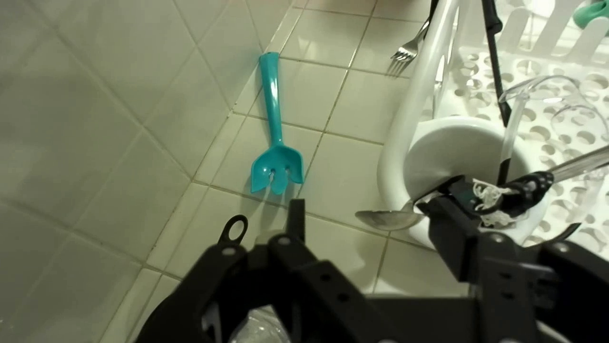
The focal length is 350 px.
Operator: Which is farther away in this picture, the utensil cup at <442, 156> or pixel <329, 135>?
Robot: pixel <329, 135>
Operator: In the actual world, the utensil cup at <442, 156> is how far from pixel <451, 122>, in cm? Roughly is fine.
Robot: 3
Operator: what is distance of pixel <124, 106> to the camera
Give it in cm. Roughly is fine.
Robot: 32
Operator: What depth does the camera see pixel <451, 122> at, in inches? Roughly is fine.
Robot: 12
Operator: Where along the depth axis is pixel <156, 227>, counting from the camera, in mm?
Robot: 399
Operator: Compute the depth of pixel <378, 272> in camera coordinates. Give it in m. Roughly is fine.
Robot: 0.35
